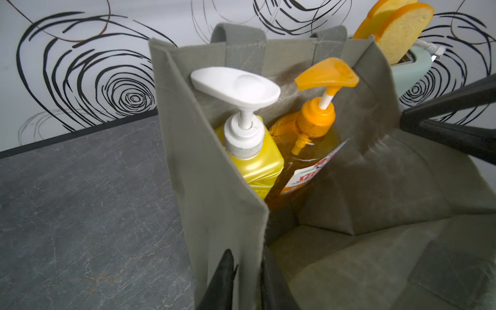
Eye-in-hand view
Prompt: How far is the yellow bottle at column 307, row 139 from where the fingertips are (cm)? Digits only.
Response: 13.2

